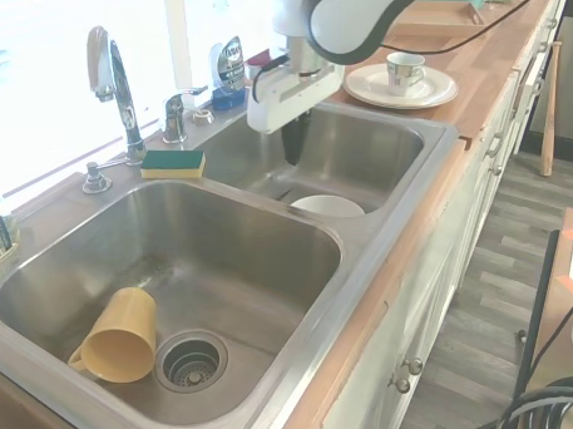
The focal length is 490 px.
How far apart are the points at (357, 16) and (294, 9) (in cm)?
13.7
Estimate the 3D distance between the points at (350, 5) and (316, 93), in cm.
24.5
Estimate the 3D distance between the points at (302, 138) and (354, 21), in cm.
29.0
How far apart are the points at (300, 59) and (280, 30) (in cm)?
4.6
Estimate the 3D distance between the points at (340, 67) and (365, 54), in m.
0.23
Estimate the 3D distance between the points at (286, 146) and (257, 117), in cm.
12.4
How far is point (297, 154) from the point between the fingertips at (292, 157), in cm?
1.1
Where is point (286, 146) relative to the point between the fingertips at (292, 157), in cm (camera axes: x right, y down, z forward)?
-1.2, -1.6, -2.6
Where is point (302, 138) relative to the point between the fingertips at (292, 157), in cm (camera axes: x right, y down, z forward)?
1.5, -2.9, -2.0
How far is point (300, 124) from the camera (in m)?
0.77
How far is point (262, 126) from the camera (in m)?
0.68
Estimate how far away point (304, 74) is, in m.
0.70
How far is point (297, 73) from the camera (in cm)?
69.7
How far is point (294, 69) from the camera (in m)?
0.68
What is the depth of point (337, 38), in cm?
53.7
